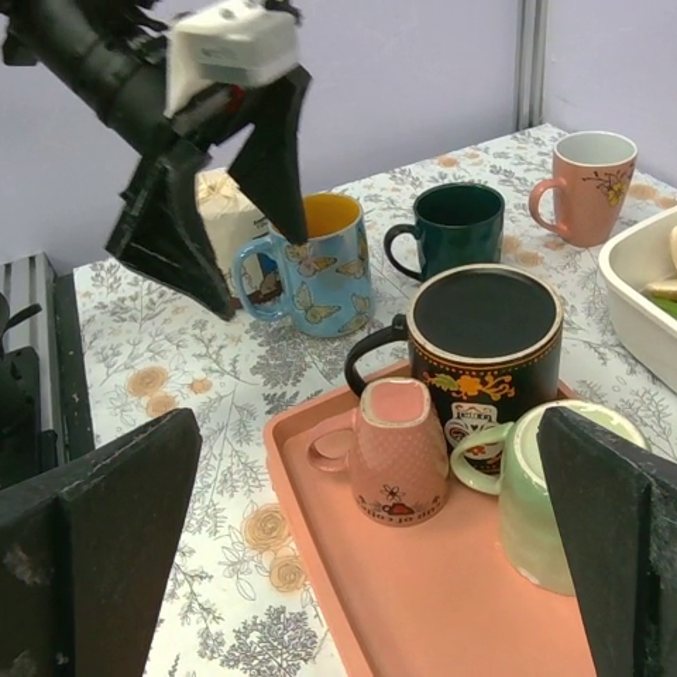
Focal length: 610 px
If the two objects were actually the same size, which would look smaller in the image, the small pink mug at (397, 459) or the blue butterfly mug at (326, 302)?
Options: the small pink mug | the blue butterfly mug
the blue butterfly mug
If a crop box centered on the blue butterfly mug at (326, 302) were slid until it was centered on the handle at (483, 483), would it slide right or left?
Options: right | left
right
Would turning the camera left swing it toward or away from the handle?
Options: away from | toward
away from
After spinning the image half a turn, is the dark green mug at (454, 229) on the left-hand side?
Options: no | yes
yes
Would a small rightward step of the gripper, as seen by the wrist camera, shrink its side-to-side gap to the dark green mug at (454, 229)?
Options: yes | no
yes
